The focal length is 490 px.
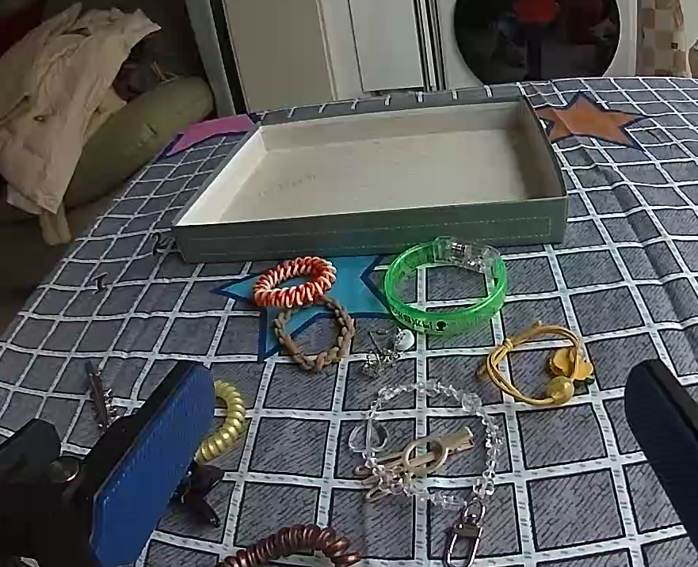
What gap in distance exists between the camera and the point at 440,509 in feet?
0.62

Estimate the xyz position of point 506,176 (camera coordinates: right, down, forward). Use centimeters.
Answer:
(13.1, -8.9, 38.5)

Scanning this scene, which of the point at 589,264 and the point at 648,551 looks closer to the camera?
the point at 648,551

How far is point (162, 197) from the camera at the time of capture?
0.50m

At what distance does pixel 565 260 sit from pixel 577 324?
2.22 inches

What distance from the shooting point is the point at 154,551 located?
193 mm

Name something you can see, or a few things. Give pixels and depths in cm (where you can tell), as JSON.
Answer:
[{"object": "green translucent bangle", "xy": [448, 283]}, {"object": "grey-green box", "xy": [375, 231], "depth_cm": 32.4}, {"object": "tan braided bracelet", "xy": [315, 332]}, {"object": "small silver charm", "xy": [387, 350], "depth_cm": 26.8}, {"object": "orange-and-white coil tie", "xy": [293, 280]}, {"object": "clear bead chain", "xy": [430, 445]}]

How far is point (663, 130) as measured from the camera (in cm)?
40.3

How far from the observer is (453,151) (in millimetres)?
439

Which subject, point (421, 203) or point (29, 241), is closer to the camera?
point (421, 203)

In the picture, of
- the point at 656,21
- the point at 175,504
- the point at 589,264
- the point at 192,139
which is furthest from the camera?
the point at 656,21

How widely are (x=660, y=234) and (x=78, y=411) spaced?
405mm

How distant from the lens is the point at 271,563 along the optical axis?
0.602ft

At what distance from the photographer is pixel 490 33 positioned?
121.2cm

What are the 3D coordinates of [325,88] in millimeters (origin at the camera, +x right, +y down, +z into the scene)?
(-70, -493, 1175)

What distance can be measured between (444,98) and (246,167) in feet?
0.85

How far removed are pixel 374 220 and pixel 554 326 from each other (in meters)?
0.14

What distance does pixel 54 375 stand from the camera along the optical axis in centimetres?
30.6
